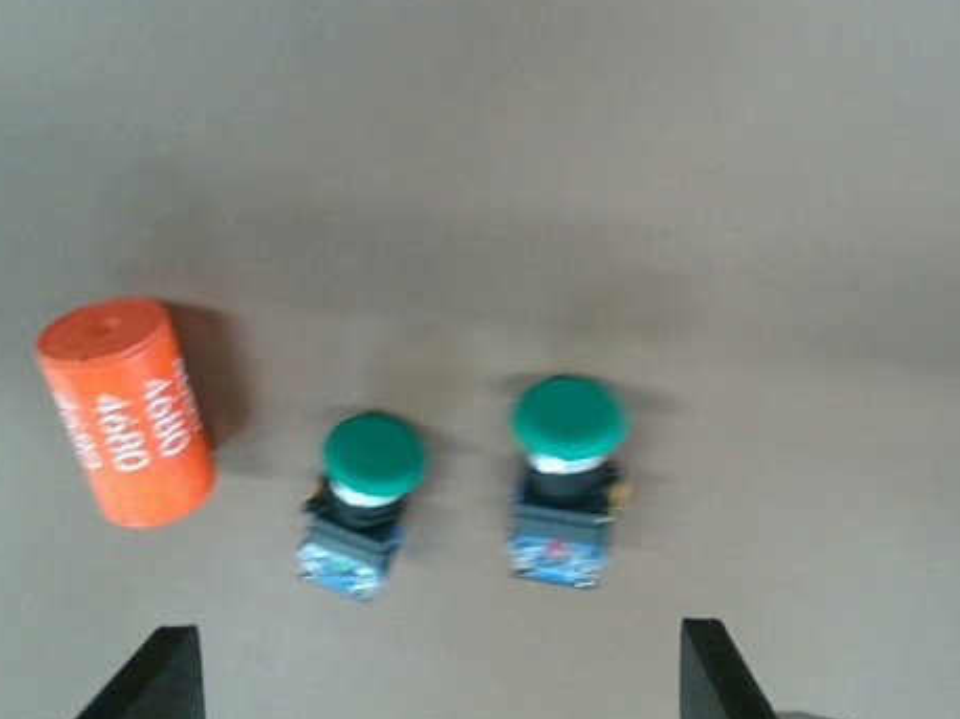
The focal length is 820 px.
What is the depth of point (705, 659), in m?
0.132
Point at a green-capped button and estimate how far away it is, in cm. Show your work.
Pixel: (372, 451)
Endpoints: (332, 432), (420, 477)
Apparent span = sqrt((420 - 332)**2 + (477 - 432)**2) = 99 px
True span ~ 3.7 cm
Distance = focal length * true span / apparent span = 820 * 3.7 / 99 = 30.6 cm
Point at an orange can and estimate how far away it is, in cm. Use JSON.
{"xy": [110, 357], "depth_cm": 28.4}
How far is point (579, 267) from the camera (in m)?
0.268
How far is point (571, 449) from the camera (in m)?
0.268
